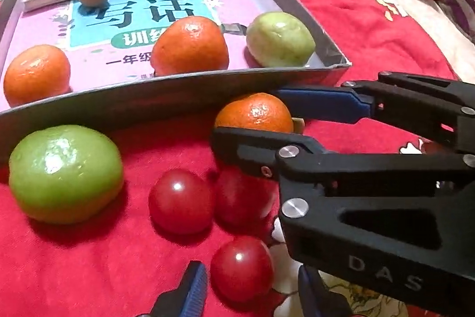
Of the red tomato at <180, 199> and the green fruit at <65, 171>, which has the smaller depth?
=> the green fruit
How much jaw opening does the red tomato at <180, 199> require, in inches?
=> 1.1 in
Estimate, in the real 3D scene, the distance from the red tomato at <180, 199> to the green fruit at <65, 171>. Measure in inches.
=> 2.0 in
